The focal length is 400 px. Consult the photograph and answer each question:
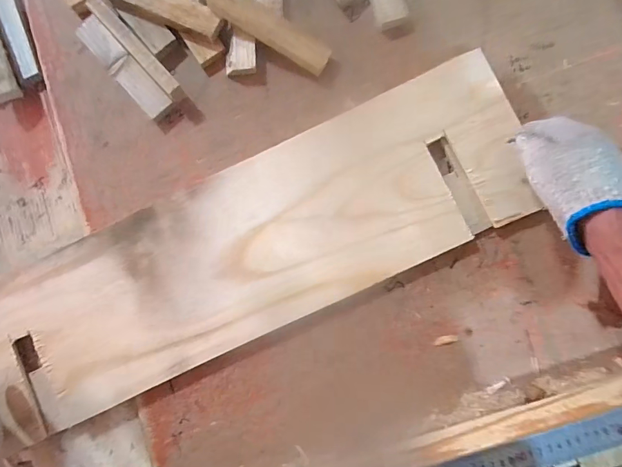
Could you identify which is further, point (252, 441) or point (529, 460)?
point (252, 441)

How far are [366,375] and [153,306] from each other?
26.8cm

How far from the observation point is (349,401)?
0.488 meters

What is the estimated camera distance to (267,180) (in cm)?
47.1

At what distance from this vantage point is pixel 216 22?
18.47 inches

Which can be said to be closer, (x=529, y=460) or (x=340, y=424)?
(x=529, y=460)

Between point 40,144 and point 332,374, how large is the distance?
478mm

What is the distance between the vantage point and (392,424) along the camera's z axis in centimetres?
47.3

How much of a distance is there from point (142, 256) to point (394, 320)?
12.16 inches

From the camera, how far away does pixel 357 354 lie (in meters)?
0.492

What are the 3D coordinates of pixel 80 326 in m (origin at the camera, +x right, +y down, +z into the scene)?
(-0.274, 0.111, 0.449)

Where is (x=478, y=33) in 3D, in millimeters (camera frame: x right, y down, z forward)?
(205, -248, 510)

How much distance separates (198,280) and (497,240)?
35.0 centimetres

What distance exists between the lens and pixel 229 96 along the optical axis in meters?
0.494

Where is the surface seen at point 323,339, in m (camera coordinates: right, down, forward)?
(0.013, 0.131, 0.498)

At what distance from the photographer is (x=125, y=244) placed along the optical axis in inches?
17.99

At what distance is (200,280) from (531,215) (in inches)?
15.27

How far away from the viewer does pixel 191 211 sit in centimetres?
45.8

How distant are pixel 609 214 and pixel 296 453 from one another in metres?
0.403

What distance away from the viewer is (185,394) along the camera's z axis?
474 millimetres
